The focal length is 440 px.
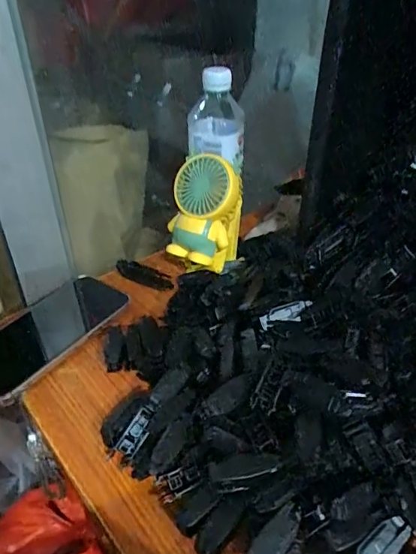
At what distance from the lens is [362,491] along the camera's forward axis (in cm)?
28.4

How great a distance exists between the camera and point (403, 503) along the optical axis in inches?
11.02

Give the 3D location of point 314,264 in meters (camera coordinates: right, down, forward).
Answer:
(0.102, -0.012, 0.426)

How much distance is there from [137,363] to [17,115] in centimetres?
27.4

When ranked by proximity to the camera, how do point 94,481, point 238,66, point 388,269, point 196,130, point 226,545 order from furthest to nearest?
point 238,66
point 196,130
point 388,269
point 94,481
point 226,545

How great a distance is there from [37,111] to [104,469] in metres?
0.331

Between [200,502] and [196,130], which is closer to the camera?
[200,502]

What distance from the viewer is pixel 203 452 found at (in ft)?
1.036

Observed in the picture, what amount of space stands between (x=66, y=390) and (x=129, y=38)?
385 millimetres

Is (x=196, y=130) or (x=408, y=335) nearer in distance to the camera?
(x=408, y=335)

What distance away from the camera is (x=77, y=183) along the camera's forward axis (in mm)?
807

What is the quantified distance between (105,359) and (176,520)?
16.7 cm

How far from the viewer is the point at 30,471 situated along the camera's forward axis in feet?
2.916

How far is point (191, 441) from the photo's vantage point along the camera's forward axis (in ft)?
1.054

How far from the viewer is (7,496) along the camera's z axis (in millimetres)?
899

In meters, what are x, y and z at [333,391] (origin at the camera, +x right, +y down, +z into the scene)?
(0.088, 0.080, 0.311)

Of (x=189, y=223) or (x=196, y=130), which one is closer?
(x=189, y=223)

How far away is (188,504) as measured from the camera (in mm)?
306

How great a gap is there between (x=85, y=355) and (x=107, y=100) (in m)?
0.467

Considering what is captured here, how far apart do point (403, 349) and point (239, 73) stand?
3.065 feet

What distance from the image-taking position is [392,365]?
324mm

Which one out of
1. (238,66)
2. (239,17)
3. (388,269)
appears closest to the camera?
(388,269)

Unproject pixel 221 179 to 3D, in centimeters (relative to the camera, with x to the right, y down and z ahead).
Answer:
(1.3, -9.5, 43.5)
